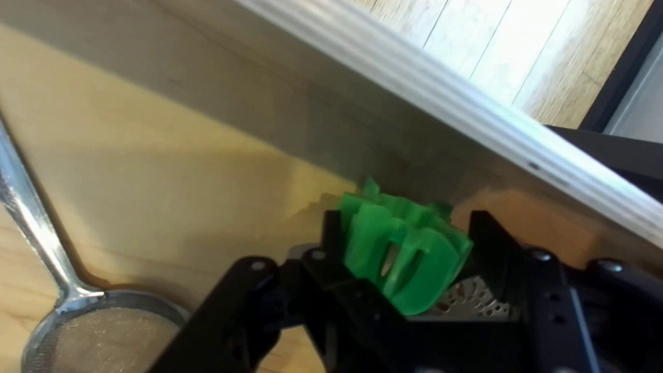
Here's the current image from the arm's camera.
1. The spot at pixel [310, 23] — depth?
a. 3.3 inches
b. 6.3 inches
a
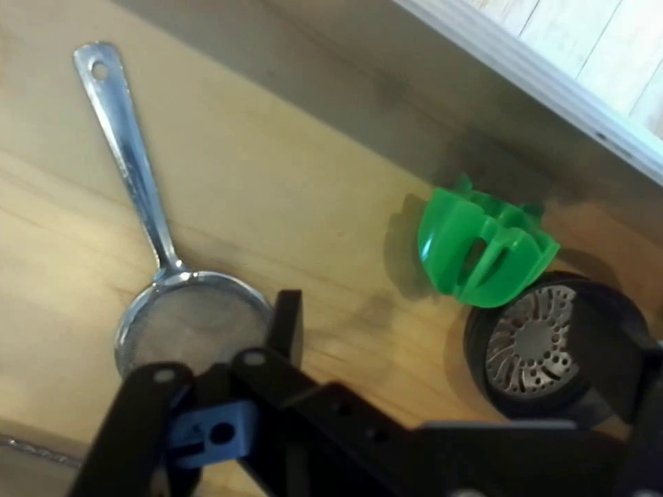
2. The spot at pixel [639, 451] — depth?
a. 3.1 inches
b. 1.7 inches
a
